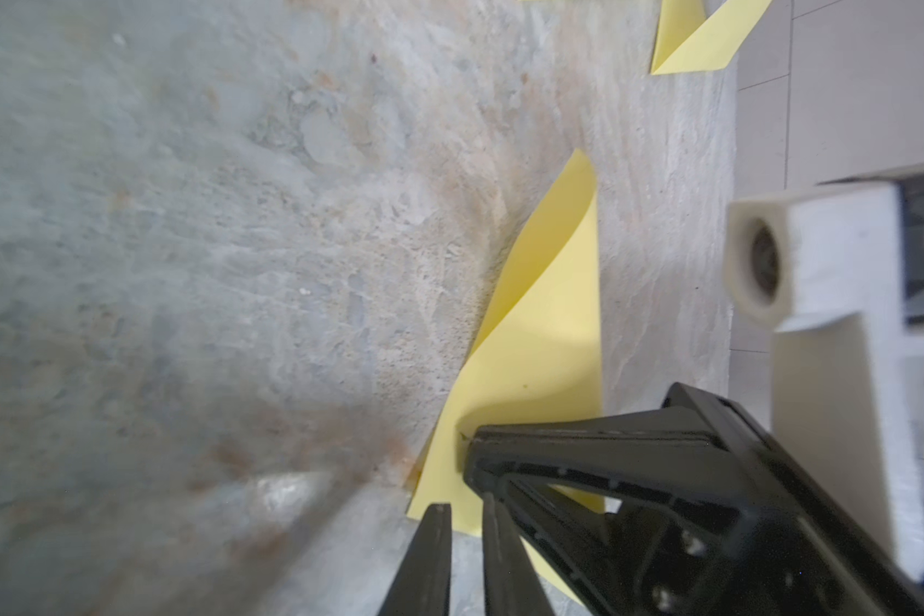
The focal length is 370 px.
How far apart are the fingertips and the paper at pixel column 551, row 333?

7.0cm

